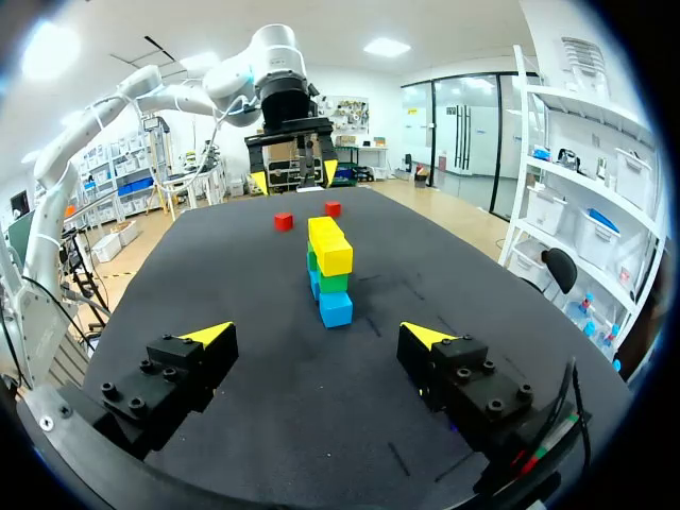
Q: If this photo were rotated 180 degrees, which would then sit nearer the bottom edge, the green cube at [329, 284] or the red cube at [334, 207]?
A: the red cube
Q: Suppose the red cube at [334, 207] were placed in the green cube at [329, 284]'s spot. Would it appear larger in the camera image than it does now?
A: yes
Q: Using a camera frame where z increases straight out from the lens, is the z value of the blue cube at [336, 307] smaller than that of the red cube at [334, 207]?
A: yes
